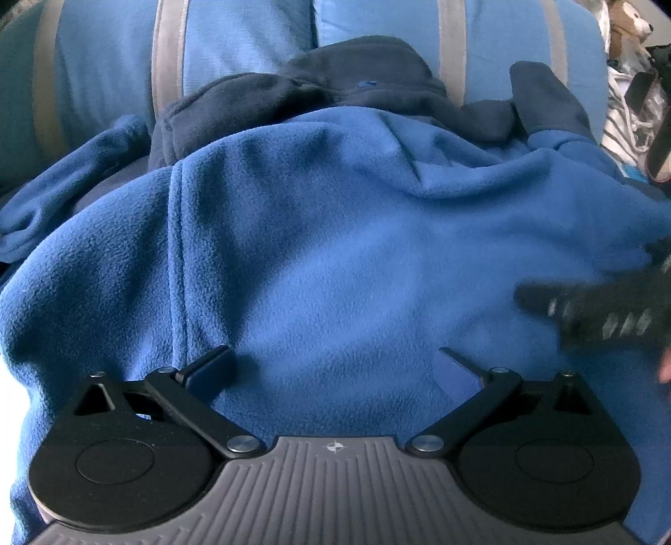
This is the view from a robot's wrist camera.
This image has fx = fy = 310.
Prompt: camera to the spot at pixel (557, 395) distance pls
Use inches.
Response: 3 inches

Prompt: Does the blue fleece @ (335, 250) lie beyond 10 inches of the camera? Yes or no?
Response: no

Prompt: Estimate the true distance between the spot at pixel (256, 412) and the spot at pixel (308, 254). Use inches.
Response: 3 inches

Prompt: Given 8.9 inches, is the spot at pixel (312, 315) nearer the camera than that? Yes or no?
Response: yes

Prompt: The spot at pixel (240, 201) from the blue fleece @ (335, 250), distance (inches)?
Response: 2 inches

